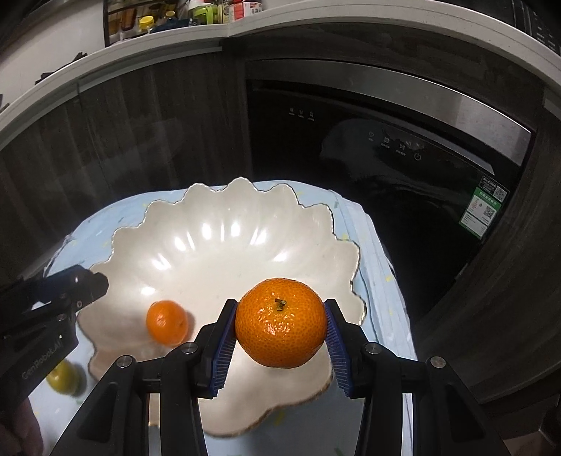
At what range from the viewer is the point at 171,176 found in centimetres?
55.0

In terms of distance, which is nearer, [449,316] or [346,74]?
[346,74]

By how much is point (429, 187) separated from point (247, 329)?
1.040 feet

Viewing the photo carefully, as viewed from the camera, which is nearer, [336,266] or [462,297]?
[336,266]

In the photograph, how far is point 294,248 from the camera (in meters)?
0.254

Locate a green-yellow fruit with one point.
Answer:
(63, 376)

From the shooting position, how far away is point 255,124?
1.809 ft

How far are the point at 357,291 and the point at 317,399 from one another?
12.4 centimetres

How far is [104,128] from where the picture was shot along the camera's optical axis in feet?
1.179

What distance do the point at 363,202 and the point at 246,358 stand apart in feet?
1.104

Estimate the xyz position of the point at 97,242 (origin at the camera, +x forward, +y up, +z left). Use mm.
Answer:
(310, -19, 327)

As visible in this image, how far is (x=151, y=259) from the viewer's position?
0.844 ft

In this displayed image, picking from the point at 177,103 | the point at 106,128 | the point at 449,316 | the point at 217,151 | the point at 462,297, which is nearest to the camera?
the point at 462,297

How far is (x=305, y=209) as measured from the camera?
0.830 feet

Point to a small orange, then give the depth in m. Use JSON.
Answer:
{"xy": [166, 321], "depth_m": 0.173}

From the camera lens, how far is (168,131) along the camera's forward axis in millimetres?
480

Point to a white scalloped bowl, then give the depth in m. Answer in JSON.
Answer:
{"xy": [222, 255], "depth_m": 0.279}

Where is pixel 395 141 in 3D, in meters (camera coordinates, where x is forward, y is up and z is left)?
(0.291, 0.132, -0.170)

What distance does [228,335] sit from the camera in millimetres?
89

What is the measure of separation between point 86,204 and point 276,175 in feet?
1.667
